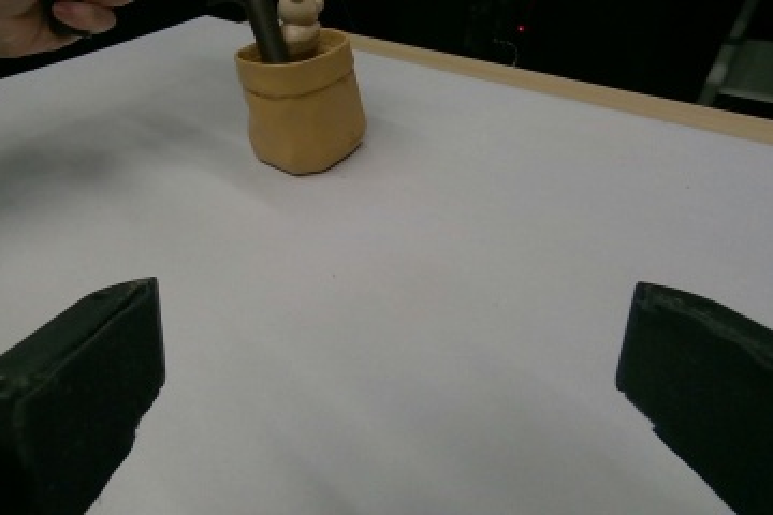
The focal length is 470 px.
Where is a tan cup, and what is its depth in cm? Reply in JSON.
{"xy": [308, 116], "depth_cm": 29.8}
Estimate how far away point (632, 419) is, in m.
0.18
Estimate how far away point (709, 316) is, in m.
0.07
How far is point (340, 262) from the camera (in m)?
0.26
